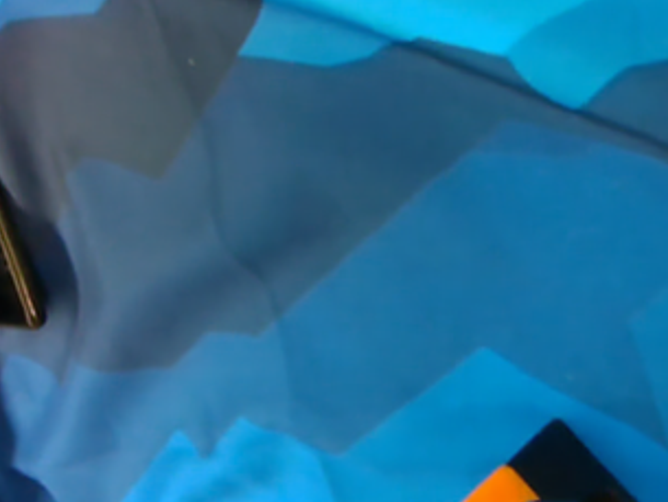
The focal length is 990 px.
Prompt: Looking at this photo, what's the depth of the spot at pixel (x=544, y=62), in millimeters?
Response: roughly 253 millimeters

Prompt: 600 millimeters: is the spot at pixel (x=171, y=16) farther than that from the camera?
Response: no

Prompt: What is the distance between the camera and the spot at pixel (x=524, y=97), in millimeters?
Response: roughly 285 millimeters

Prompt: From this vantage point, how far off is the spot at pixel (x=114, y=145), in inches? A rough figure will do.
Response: roughly 17 inches

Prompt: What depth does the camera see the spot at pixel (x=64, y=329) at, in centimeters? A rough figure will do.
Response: roughly 51 centimeters

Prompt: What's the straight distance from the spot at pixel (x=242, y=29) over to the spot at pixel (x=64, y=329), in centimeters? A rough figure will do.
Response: roughly 22 centimeters

